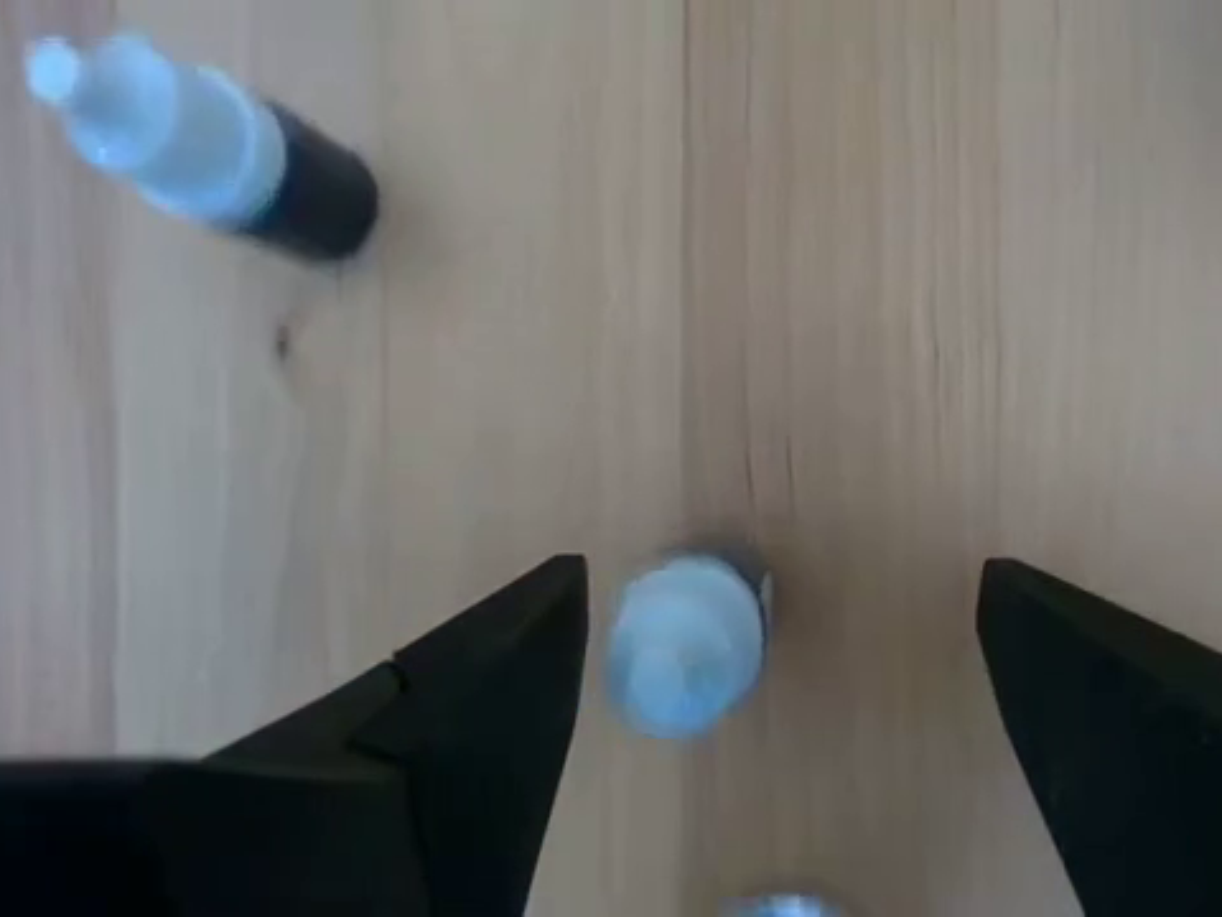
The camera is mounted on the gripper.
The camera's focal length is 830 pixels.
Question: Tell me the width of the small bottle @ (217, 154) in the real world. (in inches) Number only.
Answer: 0.7

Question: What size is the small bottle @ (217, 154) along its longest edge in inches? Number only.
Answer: 1.9

